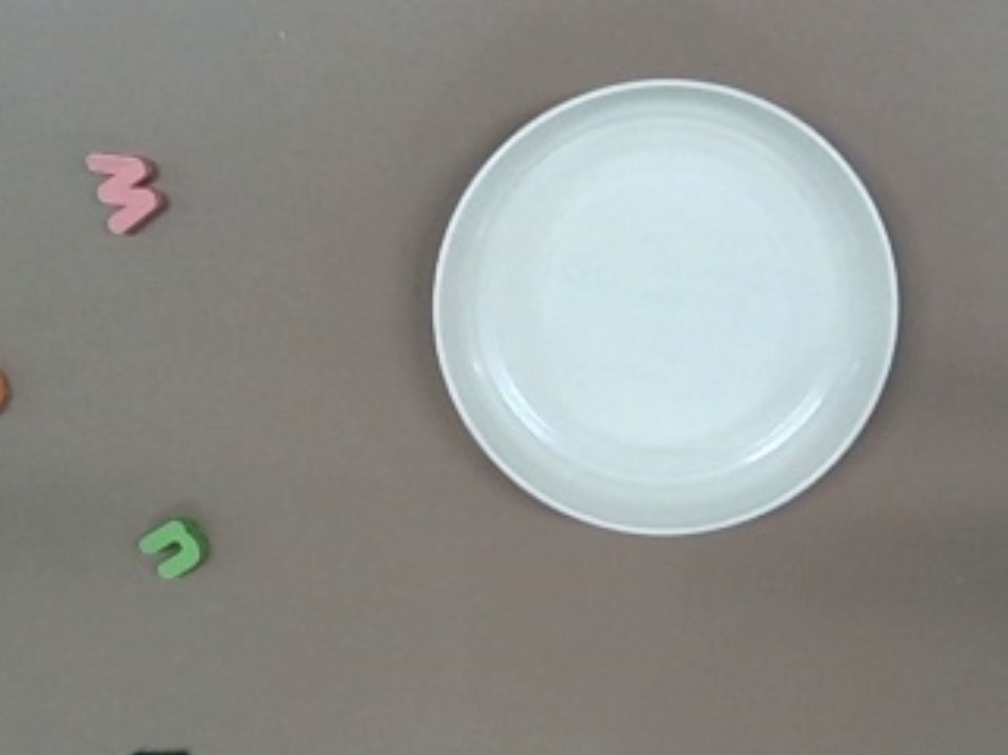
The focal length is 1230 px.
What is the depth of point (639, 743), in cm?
59.3
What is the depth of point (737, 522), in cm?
54.8
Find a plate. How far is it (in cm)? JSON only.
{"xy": [661, 273], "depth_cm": 54.0}
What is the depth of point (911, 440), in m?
0.561
